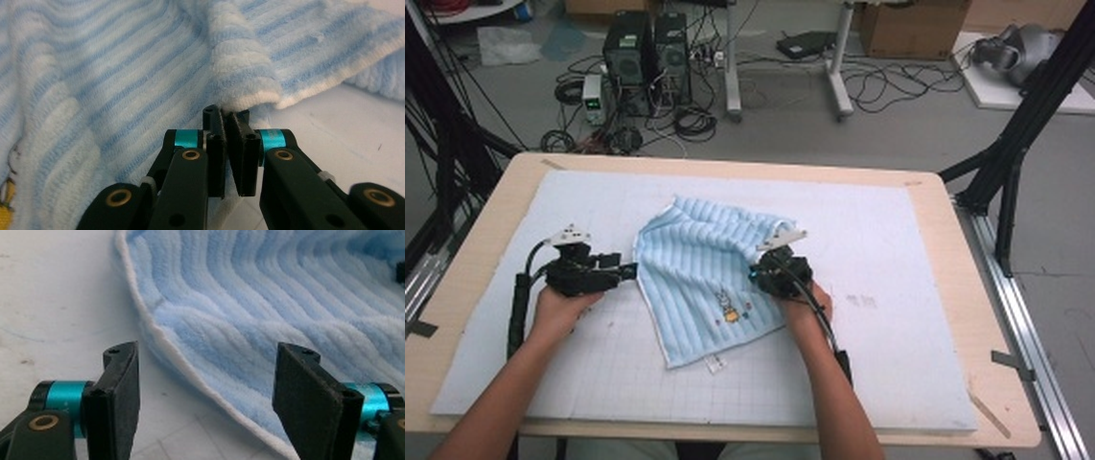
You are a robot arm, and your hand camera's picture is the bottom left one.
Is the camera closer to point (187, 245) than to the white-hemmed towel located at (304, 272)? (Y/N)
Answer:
Y.
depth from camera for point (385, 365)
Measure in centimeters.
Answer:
17.2 cm.
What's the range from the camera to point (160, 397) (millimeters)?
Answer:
131 mm.
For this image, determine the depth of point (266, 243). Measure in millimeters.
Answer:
195 mm.
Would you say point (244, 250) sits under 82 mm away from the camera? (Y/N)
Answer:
N.
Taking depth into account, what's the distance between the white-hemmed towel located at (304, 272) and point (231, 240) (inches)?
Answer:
2.3 in.
